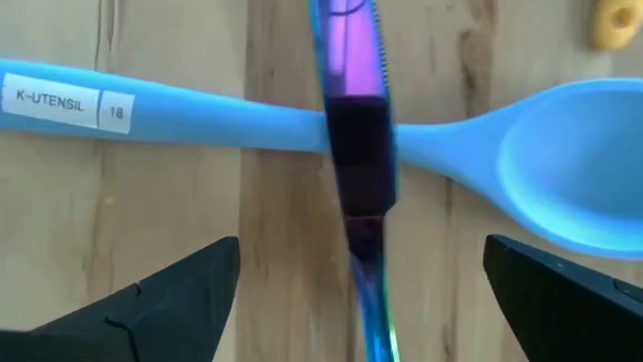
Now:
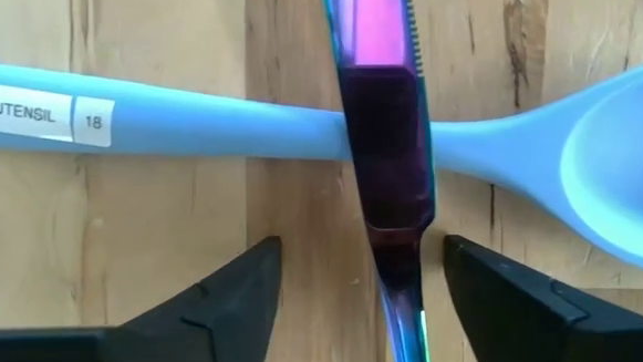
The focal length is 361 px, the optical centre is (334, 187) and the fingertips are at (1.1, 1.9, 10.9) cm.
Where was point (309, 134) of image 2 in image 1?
[295, 130]
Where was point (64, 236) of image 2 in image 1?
[79, 212]
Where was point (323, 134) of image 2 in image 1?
[308, 130]
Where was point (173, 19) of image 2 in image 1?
[186, 33]
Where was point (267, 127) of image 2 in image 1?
[261, 123]
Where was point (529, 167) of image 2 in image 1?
[476, 164]
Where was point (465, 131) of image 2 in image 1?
[426, 131]
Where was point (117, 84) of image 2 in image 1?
[136, 82]
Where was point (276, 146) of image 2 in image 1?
[267, 139]
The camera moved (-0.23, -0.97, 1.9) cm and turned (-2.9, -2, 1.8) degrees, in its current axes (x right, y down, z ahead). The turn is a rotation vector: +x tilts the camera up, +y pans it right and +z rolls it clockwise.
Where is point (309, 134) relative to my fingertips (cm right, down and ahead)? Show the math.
Match in image 1: (295, 130)
Lens distortion: small
With the camera's turn undone = (295, 130) rotated by (2.9, 2, -1.8) degrees = (305, 112)
Shift in y = 112 − 134 = -22 px
Pixels from centre = 112 − 187 = -75 px
Depth = (focal length × move down − pixels from centre × move ahead) / shift = (361 × (-0.97) − (-75) × 1.9) / (-22) = (-350.17 − (-142.5)) / (-22) = -207.67 / (-22) = 9.4 cm
Right of the camera = (x − centre x) × depth / focal length = (309 − 334) × 9.4 / 361 = -0.7 cm
Down from the camera = (y − centre y) × depth / focal length = (134 − 187) × 9.4 / 361 = -1.4 cm
Offset = (right, down, depth) − fingertips = (-0.7, -1.4, 9.4) − (1.1, 1.9, 10.9) = (-1.8, -3.3, -1.5) cm
Between the fingers? no
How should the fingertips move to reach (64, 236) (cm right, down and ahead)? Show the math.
Match in image 1: (79, 212)
Lens distortion: small
With the camera's turn undone = (79, 212) rotated by (2.9, 2, -1.8) degrees = (99, 201)
Shift in x = 99 − 64 = 35 px
Pixels from centre = 99 − 334 = -235 px
Depth = (focal length × move right − pixels from centre × move ahead) / shift = (361 × (-0.23) − (-235) × 1.9) / 35 = (-83.03 − (-446.5)) / 35 = 363.47 / 35 = 10.4 cm
Right of the camera = (x − centre x) × depth / focal length = (64 − 334) × 10.4 / 361 = -7.8 cm
Down from the camera = (y − centre y) × depth / focal length = (236 − 187) × 10.4 / 361 = 1.4 cm
Offset = (right, down, depth) − fingertips = (-7.8, 1.4, 10.4) − (1.1, 1.9, 10.9) = (-8.9, -0.5, -0.5) cm
Between the fingers? no
